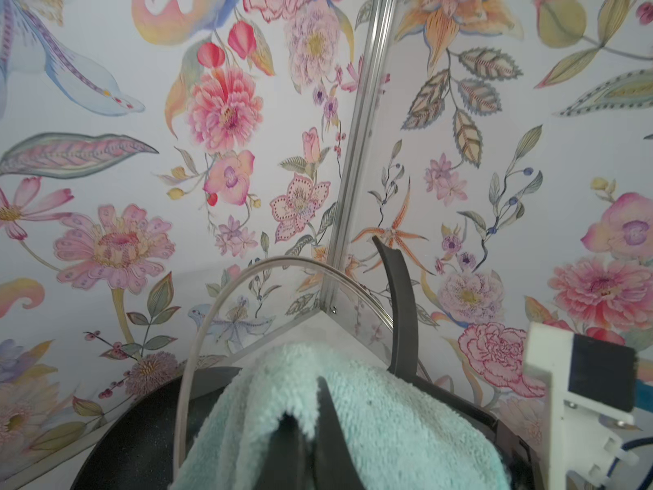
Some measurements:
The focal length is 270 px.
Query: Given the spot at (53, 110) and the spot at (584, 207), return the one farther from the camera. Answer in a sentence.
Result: The spot at (584, 207) is further.
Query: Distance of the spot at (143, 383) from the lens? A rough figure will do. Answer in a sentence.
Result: Its depth is about 503 millimeters.
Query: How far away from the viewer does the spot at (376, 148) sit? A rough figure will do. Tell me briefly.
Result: 639 millimeters from the camera.
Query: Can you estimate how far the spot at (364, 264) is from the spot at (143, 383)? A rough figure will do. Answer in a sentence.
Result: It's about 538 millimeters.
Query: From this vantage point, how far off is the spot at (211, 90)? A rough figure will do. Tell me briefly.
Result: Roughly 393 millimeters from the viewpoint.
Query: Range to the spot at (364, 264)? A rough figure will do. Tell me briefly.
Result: 736 millimeters or so.
